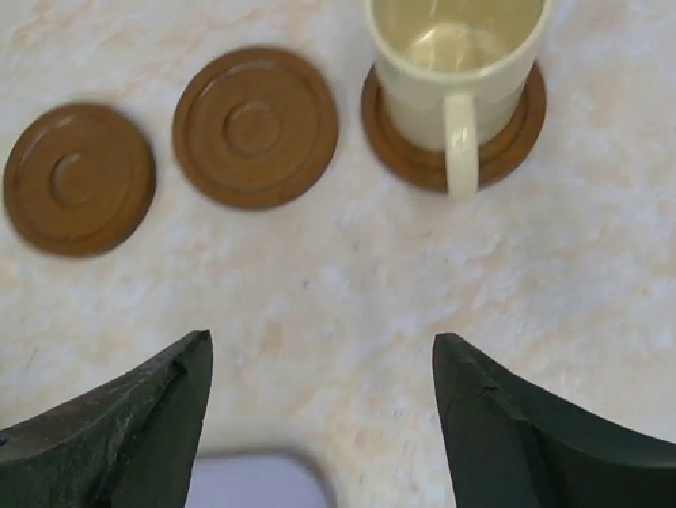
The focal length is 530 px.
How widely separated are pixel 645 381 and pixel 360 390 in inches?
6.17

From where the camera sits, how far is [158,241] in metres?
0.349

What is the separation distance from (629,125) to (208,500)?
33.3 centimetres

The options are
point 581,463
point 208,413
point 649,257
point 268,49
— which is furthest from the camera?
point 268,49

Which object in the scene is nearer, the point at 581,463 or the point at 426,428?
the point at 581,463

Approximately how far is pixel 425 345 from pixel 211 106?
20.4cm

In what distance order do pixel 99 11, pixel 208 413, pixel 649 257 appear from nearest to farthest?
pixel 649 257 → pixel 208 413 → pixel 99 11

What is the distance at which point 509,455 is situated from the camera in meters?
0.085

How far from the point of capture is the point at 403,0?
0.864ft

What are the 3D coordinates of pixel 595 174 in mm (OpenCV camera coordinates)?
(150, -46, 310)

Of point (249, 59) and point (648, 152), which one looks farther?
point (249, 59)

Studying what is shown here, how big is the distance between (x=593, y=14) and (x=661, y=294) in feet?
0.570

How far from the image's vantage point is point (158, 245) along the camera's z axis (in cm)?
34.8

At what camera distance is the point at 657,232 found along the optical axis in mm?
298

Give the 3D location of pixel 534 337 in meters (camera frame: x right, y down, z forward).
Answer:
(0.111, 0.047, 0.300)

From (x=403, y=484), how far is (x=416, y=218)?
155mm

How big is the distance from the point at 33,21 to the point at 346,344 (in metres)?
0.335

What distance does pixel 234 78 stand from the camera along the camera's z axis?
1.144 ft

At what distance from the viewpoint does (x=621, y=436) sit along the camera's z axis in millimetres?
76

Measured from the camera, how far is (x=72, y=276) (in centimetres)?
35.5

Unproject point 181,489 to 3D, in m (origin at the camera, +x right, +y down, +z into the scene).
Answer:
(-0.035, 0.053, 0.117)

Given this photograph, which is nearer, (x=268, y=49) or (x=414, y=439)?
(x=414, y=439)

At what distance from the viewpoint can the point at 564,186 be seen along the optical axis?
0.312 metres
